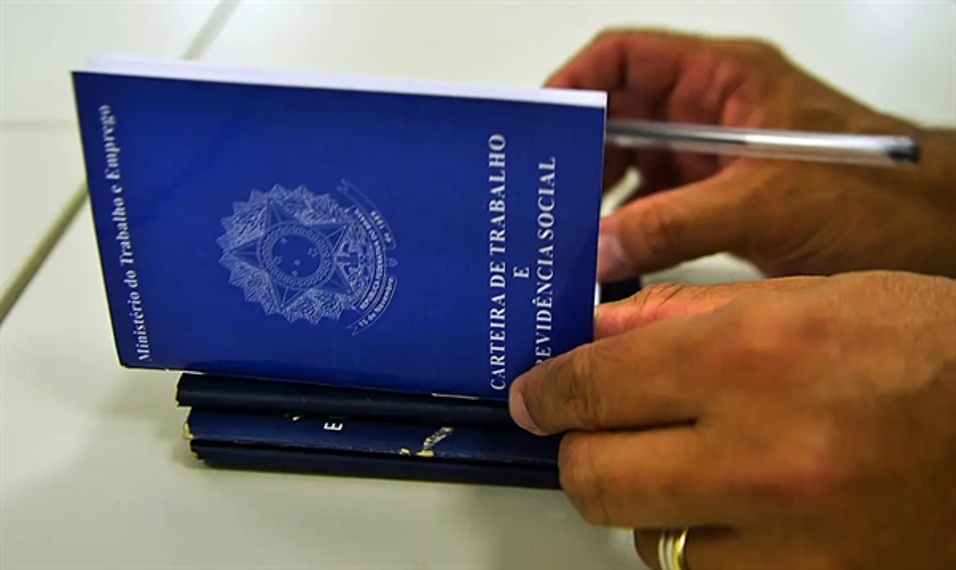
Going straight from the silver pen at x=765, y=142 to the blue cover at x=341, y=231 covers 0.155m.
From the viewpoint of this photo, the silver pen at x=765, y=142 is 0.488m away.
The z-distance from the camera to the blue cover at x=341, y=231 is 0.398m.
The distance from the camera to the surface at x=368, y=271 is 0.405m.
